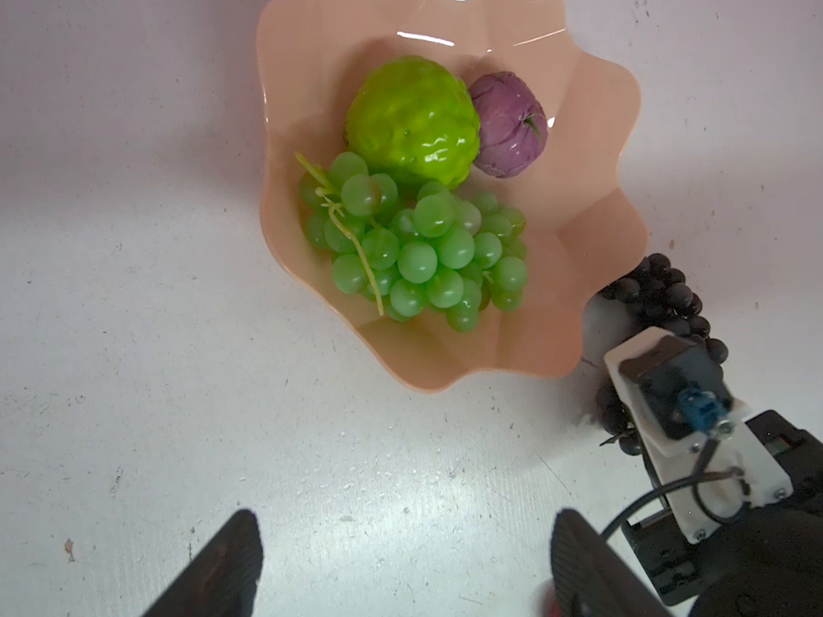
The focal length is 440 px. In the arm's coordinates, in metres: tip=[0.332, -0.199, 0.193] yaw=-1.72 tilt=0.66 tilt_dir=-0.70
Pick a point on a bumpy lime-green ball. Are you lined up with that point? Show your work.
Bumpy lime-green ball: pixel (412, 119)
Where the gripper would land if lowered straight down: (284, 407)
Offset right in the image: about 0.050 m
Offset up in the image: about 0.140 m
Image right, in the arm's axes = (cos(yaw), sin(yaw)) = (cos(-1.72), sin(-1.72)) = (-0.149, -0.989)
Image up, in the arm's axes = (-sin(yaw), cos(yaw)) = (0.989, -0.149)
Move = offset right * image right + offset up * image up = 0.050 * (-0.149, -0.989) + 0.140 * (0.989, -0.149) = (0.131, -0.070) m
New position = tip + move = (0.332, -0.199) + (0.131, -0.070) = (0.463, -0.269) m
Length of the move = sqrt(0.131^2 + (-0.070)^2) = 0.149 m
Lined up (within 0.02 m)? 0.149 >= 0.02, so no
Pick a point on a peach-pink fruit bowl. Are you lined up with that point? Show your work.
Peach-pink fruit bowl: pixel (292, 41)
Where the gripper would land if lowered straight down: (284, 407)
Offset right in the image: about -0.007 m
Offset up in the image: about 0.176 m
Image right, in the arm's axes = (cos(yaw), sin(yaw)) = (cos(-1.72), sin(-1.72)) = (-0.149, -0.989)
Image up, in the arm's axes = (-sin(yaw), cos(yaw)) = (0.989, -0.149)
Move = offset right * image right + offset up * image up = -0.007 * (-0.149, -0.989) + 0.176 * (0.989, -0.149) = (0.175, -0.019) m
New position = tip + move = (0.332, -0.199) + (0.175, -0.019) = (0.507, -0.218) m
Length of the move = sqrt(0.175^2 + (-0.019)^2) = 0.176 m
Lined up (within 0.02 m)? 0.176 >= 0.02, so no
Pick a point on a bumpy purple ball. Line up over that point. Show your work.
Bumpy purple ball: pixel (510, 126)
Where the gripper would land if lowered straight down: (284, 407)
Offset right in the image: about 0.119 m
Offset up in the image: about 0.154 m
Image right, in the arm's axes = (cos(yaw), sin(yaw)) = (cos(-1.72), sin(-1.72)) = (-0.149, -0.989)
Image up, in the arm's axes = (-sin(yaw), cos(yaw)) = (0.989, -0.149)
Move = offset right * image right + offset up * image up = 0.119 * (-0.149, -0.989) + 0.154 * (0.989, -0.149) = (0.135, -0.141) m
New position = tip + move = (0.332, -0.199) + (0.135, -0.141) = (0.467, -0.340) m
Length of the move = sqrt(0.135^2 + (-0.141)^2) = 0.195 m
Already lined up (within 0.02 m)? 0.195 >= 0.02, so no
